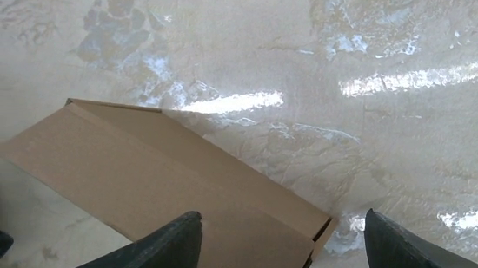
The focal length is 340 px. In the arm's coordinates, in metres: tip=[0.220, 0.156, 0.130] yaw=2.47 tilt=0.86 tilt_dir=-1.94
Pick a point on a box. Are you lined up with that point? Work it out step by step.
Box: pixel (126, 163)
Where the gripper would land if it went straight down: (334, 191)
Offset right in the picture ≈ -0.093 m
Offset up in the picture ≈ 0.023 m
Picture right, in the arm's axes = (cos(yaw), sin(yaw)) = (cos(2.47), sin(2.47)) = (-0.783, 0.622)
Picture up, in the arm's axes = (-sin(yaw), cos(yaw)) = (-0.622, -0.783)
Move = offset right × picture right + offset up × picture up = -0.093 × (-0.783, 0.622) + 0.023 × (-0.622, -0.783) = (0.059, -0.076) m
Target = tip + move = (0.220, 0.156) + (0.059, -0.076) = (0.279, 0.080) m
Length of the move = √(0.059² + (-0.076)²) = 0.096 m
Lined up (within 0.02 m)? 0.096 ≥ 0.02, so no
